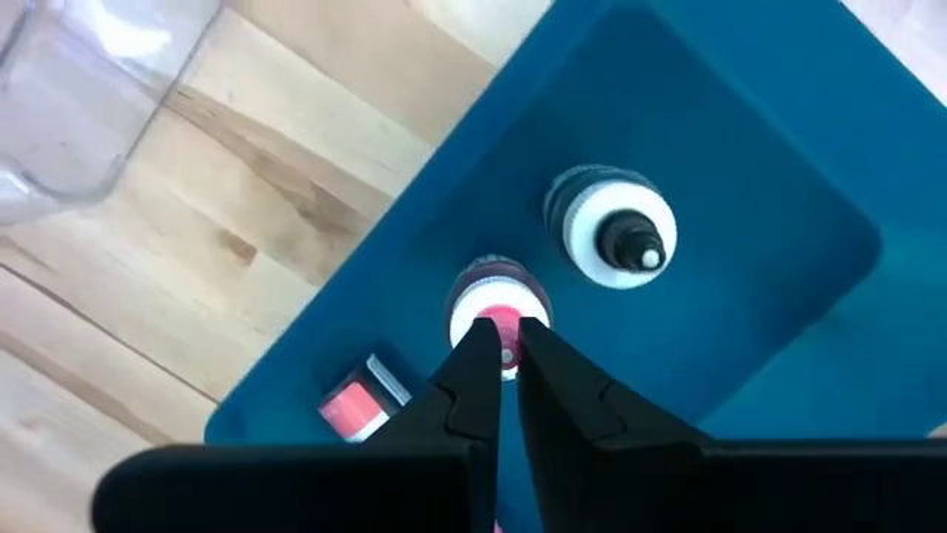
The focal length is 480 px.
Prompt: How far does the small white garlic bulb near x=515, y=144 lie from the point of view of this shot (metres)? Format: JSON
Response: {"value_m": null}

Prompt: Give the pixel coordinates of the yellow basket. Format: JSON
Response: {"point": null}

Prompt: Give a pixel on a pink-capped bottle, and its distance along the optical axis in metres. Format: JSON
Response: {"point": [497, 302], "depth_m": 0.119}

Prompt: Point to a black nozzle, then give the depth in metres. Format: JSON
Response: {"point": [613, 227], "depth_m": 0.116}

